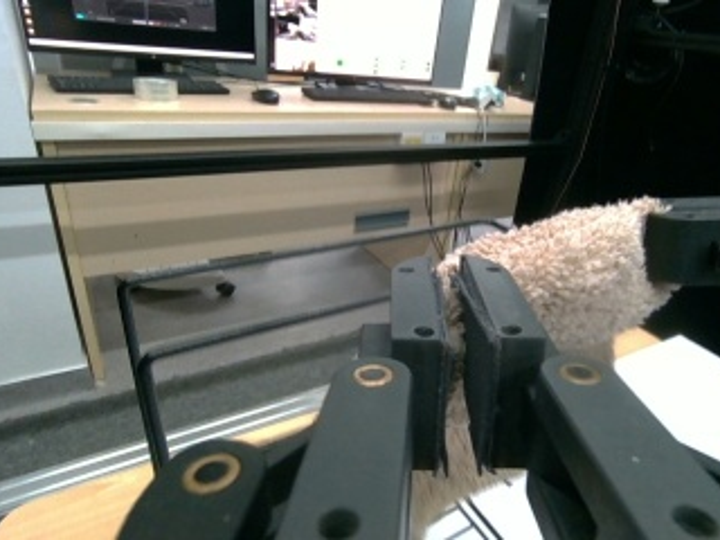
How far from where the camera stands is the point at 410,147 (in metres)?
1.174

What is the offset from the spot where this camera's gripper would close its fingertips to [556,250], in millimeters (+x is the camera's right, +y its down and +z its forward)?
(48, -14, 46)

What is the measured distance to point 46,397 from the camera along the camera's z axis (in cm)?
133.7

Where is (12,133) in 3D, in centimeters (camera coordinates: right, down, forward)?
(-71.5, -28.2, 105.5)

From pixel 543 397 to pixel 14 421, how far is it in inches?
60.98

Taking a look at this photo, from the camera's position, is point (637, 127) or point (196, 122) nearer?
point (196, 122)

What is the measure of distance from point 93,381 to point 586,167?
155.1 centimetres

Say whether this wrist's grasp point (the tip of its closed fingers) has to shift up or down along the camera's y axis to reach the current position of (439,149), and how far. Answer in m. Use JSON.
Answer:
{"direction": "up", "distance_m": 0.307}

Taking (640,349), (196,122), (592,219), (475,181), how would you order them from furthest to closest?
(475,181), (196,122), (640,349), (592,219)

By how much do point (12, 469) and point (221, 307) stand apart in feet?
2.530

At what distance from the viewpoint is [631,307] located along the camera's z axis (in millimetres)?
162

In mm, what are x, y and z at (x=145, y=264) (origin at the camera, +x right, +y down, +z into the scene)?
(-574, -15, 1353)

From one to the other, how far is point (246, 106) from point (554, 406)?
1.384 meters

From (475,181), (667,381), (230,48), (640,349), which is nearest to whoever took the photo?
(667,381)

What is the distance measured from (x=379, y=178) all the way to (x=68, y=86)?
861mm

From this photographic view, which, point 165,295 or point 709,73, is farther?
point 165,295

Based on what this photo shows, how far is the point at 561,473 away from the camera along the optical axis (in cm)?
6.3

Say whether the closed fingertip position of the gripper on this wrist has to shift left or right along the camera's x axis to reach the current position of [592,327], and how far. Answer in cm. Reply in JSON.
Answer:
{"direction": "right", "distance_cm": 6.1}

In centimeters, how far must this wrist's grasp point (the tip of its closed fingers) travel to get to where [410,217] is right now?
162.1

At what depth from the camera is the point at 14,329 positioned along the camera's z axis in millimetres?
1234

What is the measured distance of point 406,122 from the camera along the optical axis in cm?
148.9

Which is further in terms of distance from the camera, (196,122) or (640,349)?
(196,122)

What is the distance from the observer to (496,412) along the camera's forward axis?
0.252 ft

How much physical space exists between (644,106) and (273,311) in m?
1.380

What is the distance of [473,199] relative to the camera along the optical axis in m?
1.742

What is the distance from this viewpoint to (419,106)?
161.4 cm

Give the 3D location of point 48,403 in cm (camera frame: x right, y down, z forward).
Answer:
(-81.7, 35.3, 133.8)
